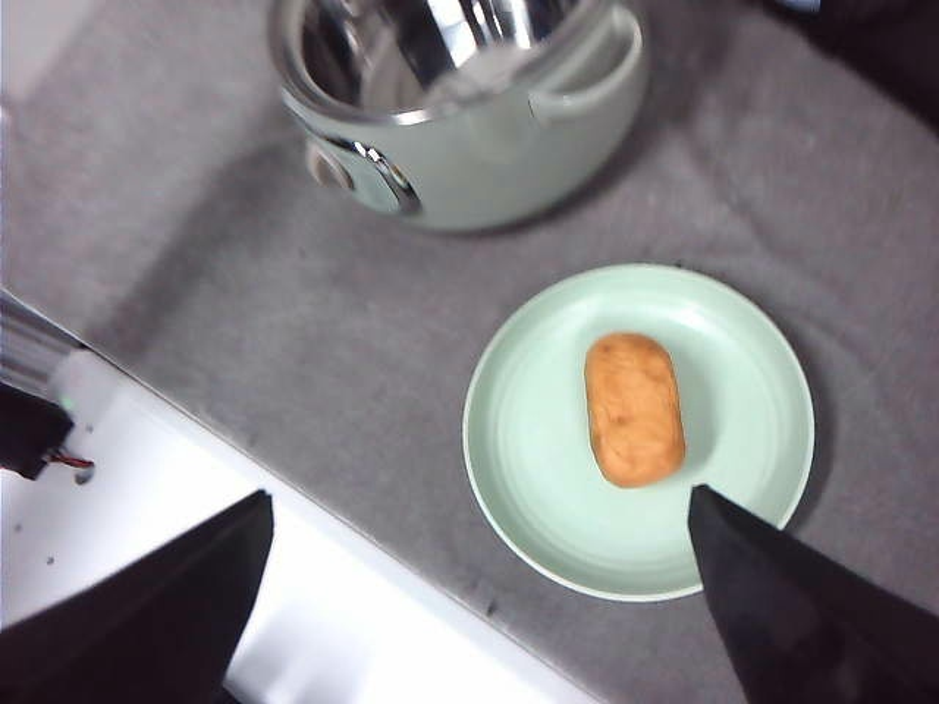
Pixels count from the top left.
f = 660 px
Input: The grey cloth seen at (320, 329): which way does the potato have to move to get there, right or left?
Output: left
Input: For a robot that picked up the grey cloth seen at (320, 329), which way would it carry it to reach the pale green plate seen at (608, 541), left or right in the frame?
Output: right
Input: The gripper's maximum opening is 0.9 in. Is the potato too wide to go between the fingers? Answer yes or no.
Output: yes
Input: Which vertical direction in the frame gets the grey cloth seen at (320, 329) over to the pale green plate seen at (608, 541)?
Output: down
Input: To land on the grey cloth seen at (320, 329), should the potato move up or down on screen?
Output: up
